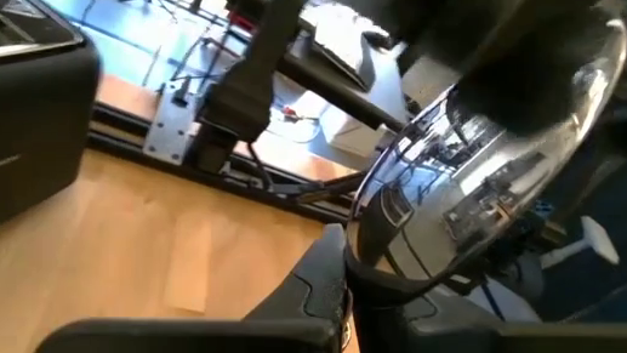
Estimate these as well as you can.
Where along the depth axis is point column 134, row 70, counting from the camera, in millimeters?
2029 mm.
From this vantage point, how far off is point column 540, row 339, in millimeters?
About 36 mm from the camera.
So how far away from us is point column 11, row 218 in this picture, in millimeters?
About 358 mm.
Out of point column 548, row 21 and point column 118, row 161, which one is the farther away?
Point column 118, row 161, by depth.
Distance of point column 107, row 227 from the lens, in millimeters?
I'd estimate 418 mm.
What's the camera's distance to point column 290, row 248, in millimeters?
Depth: 550 mm.
